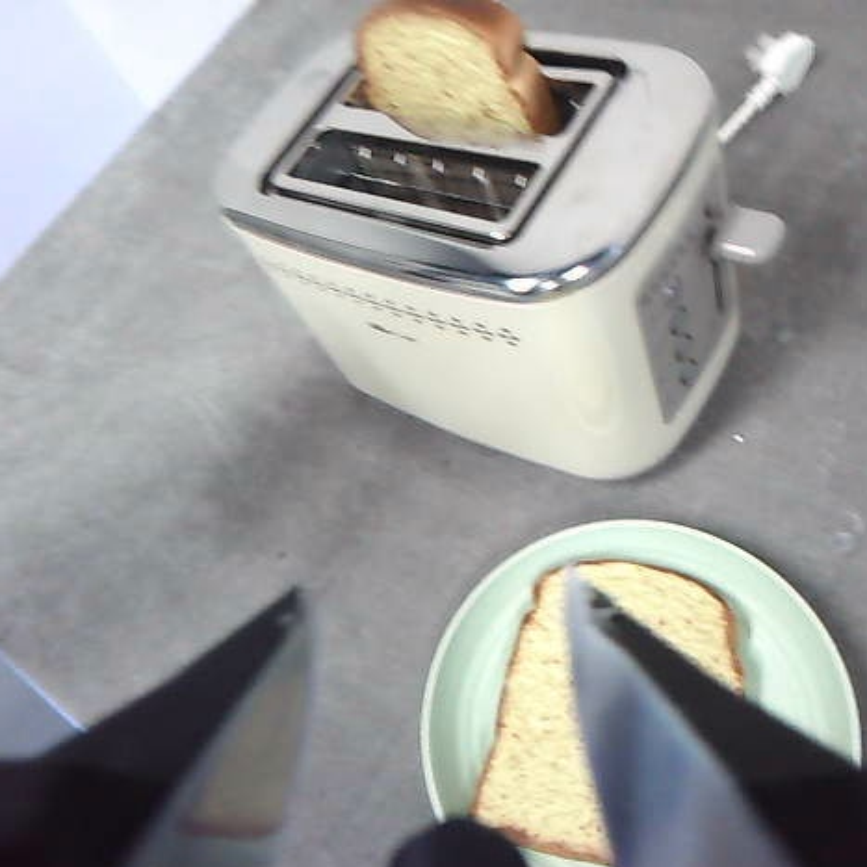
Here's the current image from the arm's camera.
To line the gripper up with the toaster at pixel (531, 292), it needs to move 36mm to the right.
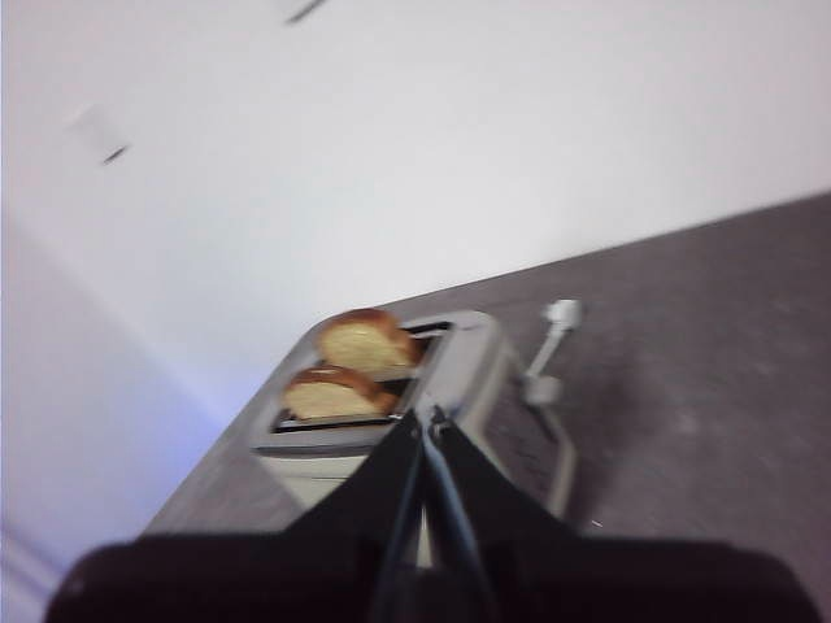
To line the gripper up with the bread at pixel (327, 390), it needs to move 77mm to the left.
